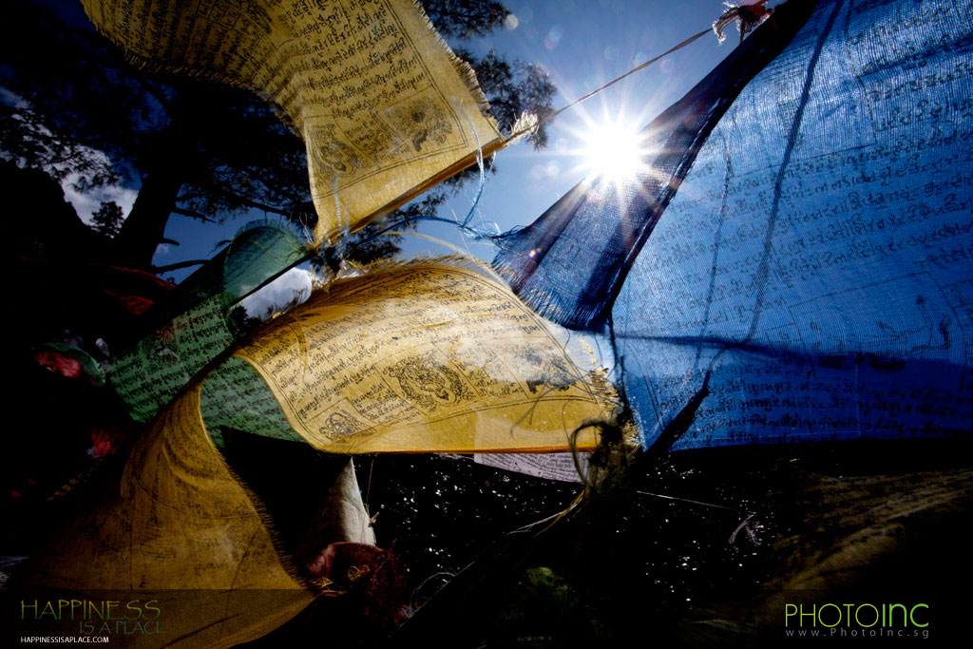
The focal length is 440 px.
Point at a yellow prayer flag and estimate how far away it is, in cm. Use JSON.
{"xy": [428, 369], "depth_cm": 33.7}
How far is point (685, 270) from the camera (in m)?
0.305
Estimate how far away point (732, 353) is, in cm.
29.7
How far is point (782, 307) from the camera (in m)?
0.280
